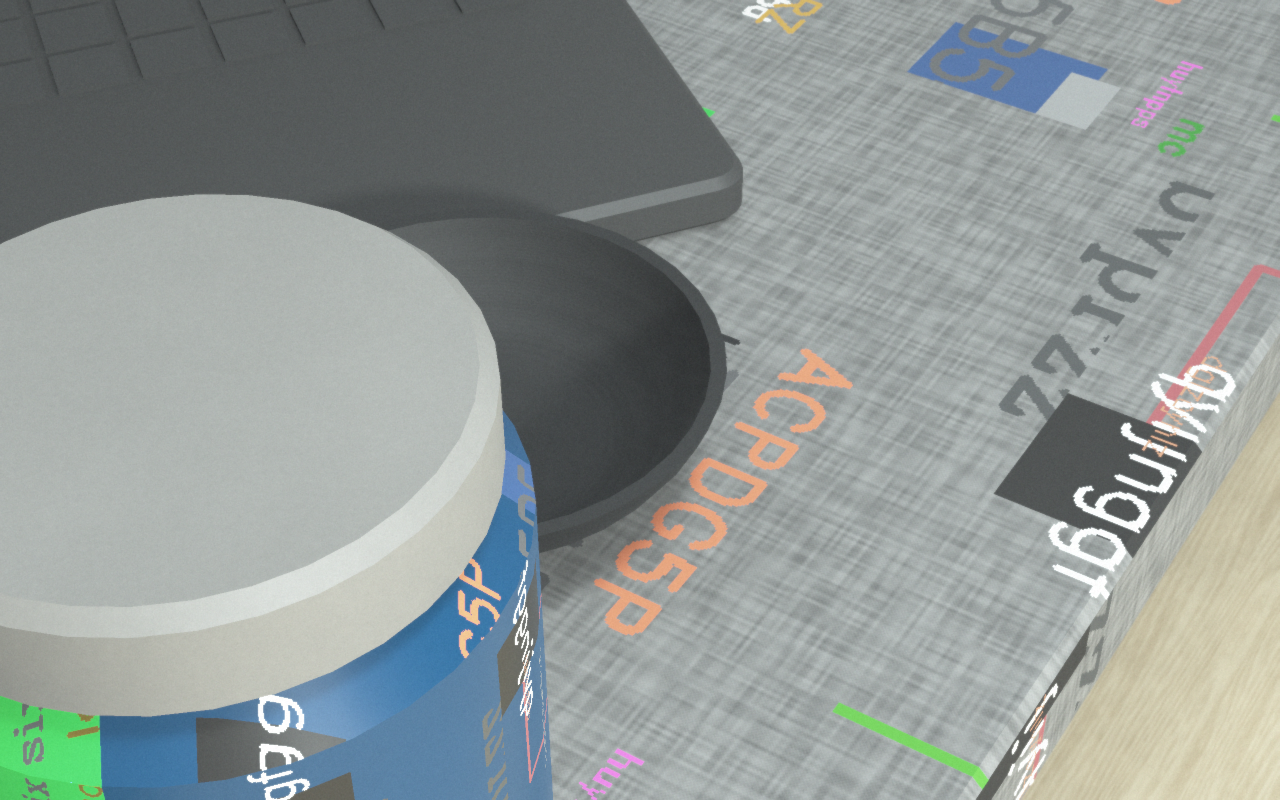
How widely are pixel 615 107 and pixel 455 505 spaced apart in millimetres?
284

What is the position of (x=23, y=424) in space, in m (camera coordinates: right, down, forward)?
(-0.062, 0.002, 0.220)

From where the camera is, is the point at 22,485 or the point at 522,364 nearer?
the point at 22,485

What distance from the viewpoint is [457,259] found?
44.1cm

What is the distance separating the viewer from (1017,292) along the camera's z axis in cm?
45.7

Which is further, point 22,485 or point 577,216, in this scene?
point 577,216

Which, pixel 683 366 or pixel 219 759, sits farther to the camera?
pixel 683 366

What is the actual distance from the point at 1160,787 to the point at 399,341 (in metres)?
0.974

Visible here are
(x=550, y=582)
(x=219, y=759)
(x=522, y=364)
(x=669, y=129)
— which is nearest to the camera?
(x=219, y=759)

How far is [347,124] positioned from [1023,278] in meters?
0.152

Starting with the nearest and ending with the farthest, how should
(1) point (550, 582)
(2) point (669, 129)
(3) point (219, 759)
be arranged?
(3) point (219, 759)
(1) point (550, 582)
(2) point (669, 129)

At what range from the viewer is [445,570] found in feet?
0.716

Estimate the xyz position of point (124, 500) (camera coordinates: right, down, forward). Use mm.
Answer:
(-50, 10, 211)

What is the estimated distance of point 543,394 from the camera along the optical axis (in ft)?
1.406

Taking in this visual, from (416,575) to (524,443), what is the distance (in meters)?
0.205

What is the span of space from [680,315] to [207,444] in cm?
21.1

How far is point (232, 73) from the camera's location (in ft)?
1.643

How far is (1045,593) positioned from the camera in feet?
1.289

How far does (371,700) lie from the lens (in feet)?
0.709

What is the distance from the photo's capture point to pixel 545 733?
0.849ft

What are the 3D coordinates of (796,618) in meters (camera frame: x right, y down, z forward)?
(0.028, 0.039, 0.389)

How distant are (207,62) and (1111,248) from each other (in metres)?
0.208

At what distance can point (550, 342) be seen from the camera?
0.438 metres
